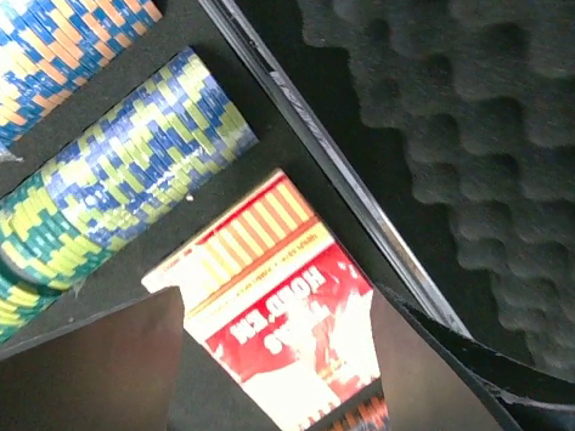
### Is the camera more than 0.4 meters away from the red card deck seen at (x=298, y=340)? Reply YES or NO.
NO.

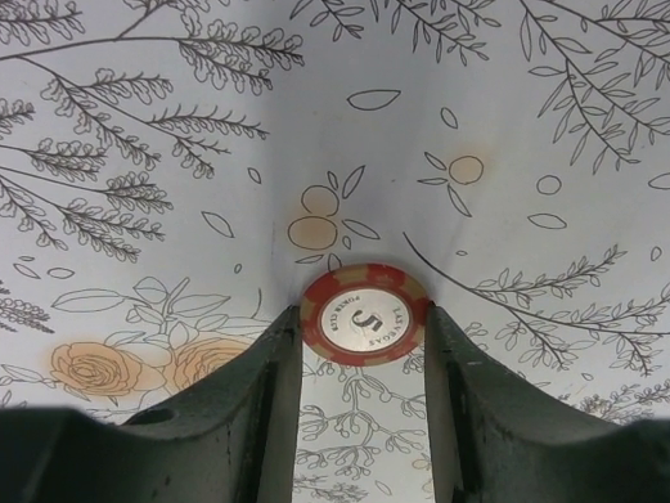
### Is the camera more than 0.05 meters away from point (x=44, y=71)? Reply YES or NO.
YES.

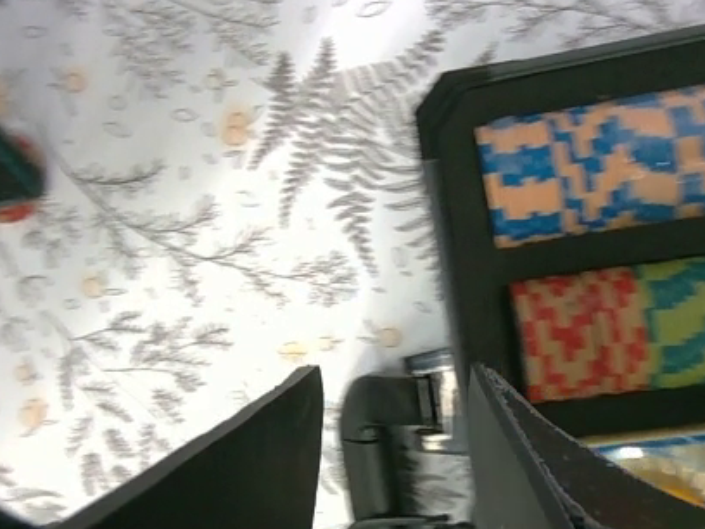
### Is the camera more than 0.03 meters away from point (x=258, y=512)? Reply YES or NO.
YES.

